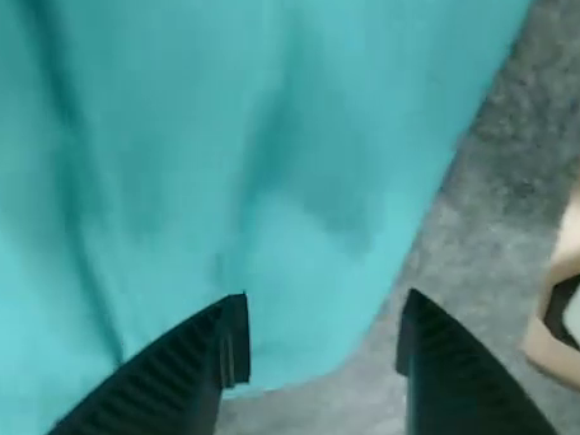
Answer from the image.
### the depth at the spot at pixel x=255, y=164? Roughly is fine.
The spot at pixel x=255, y=164 has a depth from the camera of 5 inches.

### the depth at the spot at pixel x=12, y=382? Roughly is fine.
The spot at pixel x=12, y=382 has a depth from the camera of 6 inches.

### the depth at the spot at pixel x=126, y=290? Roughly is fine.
The spot at pixel x=126, y=290 has a depth from the camera of 6 inches.

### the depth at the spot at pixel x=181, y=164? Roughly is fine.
The spot at pixel x=181, y=164 has a depth from the camera of 5 inches.

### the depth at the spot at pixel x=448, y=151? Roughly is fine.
The spot at pixel x=448, y=151 has a depth from the camera of 5 inches.

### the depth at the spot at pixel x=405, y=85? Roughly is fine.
The spot at pixel x=405, y=85 has a depth from the camera of 5 inches.

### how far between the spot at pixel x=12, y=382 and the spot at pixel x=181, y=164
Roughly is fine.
distance from the spot at pixel x=12, y=382 to the spot at pixel x=181, y=164 is roughly 3 inches

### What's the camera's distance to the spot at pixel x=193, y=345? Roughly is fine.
The photo places the spot at pixel x=193, y=345 at a depth of 4 inches.

